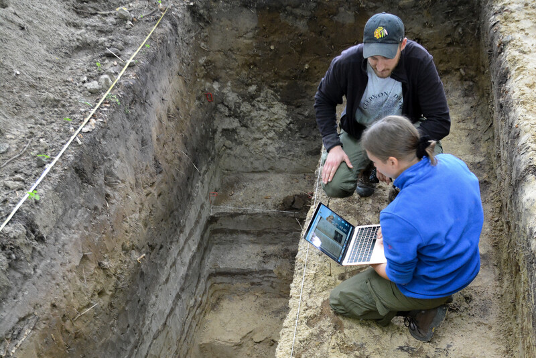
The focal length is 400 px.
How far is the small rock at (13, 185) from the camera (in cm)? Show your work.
Edge pixels: (3, 183), (24, 186)
Real size ≈ 12.1 cm
Size in the image = sqrt((24 - 3)^2 + (186 - 183)^2) = 21 px
Distance from the camera = focal length * real size / size in the image = 400 * 12.1 / 21 = 230.5 cm
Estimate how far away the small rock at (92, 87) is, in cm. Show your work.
Edge pixels: (85, 87), (101, 87)
Real size ≈ 12.3 cm
Size in the image = 101 - 85 = 16 px
Distance from the camera = focal length * real size / size in the image = 400 * 12.3 / 16 = 307.5 cm
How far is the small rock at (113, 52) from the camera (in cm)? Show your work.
Edge pixels: (103, 52), (121, 52)
Real size ≈ 14.6 cm
Size in the image = 121 - 103 = 18 px
Distance from the camera = focal length * real size / size in the image = 400 * 14.6 / 18 = 324.4 cm
